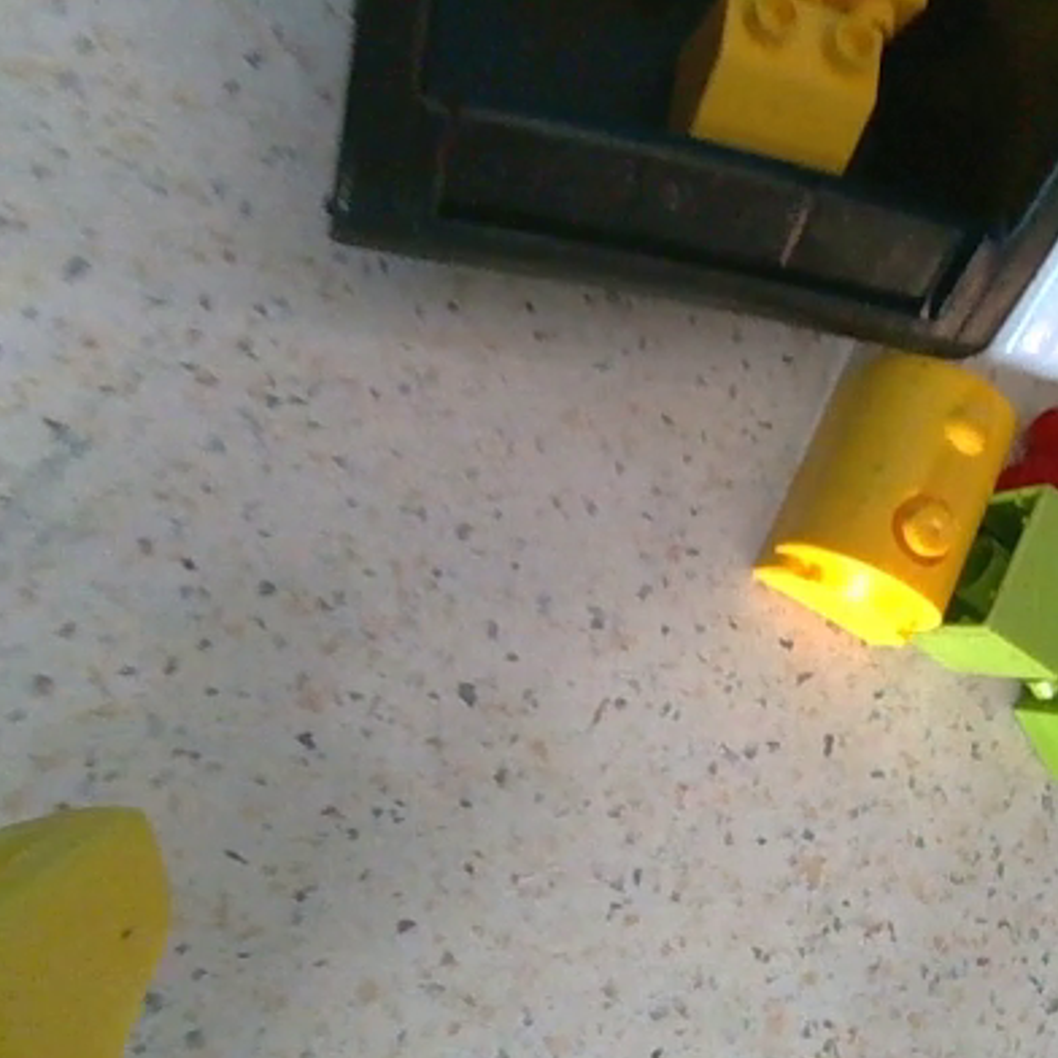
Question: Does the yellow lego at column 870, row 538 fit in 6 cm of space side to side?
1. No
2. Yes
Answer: 2.

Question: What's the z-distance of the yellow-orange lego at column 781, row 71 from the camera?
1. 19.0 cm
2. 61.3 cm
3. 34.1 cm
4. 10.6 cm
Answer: 1.

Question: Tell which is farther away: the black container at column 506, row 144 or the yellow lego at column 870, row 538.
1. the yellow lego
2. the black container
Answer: 1.

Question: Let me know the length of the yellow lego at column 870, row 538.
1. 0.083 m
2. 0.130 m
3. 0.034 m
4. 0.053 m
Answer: 4.

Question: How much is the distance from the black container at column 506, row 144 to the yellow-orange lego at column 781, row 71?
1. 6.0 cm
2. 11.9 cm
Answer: 1.

